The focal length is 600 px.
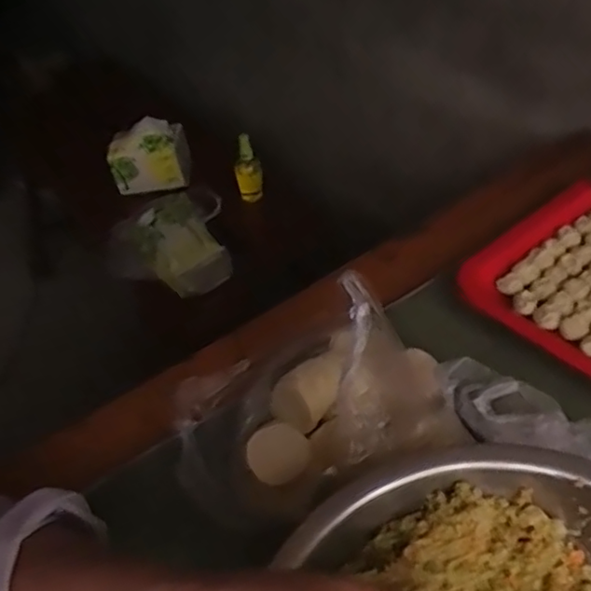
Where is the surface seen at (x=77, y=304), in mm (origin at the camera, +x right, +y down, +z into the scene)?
(-606, 25, 1667)

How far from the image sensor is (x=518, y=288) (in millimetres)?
544

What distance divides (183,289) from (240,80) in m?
0.36

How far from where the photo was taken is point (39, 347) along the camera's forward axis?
5.516 ft

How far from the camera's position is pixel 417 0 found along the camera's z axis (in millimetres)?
1019

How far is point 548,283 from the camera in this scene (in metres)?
0.54

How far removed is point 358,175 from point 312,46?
388mm

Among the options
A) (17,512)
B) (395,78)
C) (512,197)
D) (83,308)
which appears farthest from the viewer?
(83,308)

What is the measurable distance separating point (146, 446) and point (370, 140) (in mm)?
916

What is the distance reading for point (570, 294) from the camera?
533 mm

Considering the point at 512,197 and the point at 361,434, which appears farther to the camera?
the point at 512,197

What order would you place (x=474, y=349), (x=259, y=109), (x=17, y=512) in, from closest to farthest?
(x=17, y=512), (x=474, y=349), (x=259, y=109)

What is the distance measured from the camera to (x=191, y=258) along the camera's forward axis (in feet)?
2.77

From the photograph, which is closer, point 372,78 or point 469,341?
point 469,341

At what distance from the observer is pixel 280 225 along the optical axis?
1326mm

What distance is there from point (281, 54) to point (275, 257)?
1.810 ft

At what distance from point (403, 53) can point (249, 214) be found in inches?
17.25

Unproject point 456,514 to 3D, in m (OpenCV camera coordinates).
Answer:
(0.094, 0.128, 0.350)

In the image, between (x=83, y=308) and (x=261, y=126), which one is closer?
(x=261, y=126)

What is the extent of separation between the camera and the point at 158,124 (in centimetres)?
103.1

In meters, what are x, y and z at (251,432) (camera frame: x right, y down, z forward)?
(-0.033, 0.103, 0.447)

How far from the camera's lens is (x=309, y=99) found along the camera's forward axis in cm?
106.3

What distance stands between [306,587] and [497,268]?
0.40m
